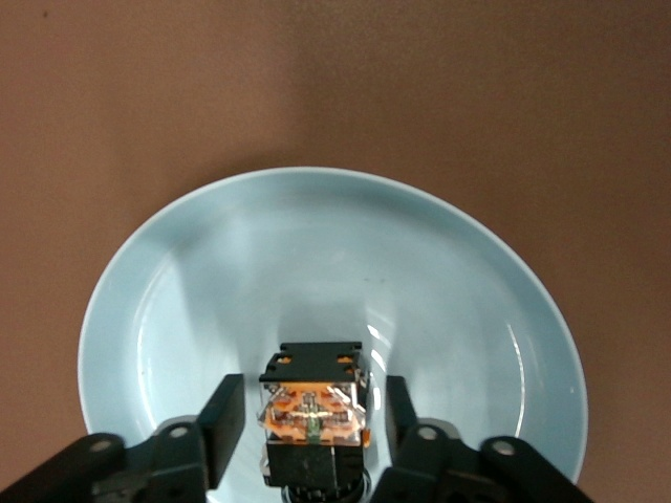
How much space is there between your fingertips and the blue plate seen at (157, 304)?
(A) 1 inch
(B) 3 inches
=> B
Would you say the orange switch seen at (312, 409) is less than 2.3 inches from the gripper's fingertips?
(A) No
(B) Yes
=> B
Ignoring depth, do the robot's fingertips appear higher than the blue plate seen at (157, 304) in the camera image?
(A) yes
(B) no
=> B
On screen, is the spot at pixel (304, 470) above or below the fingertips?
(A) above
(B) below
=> B
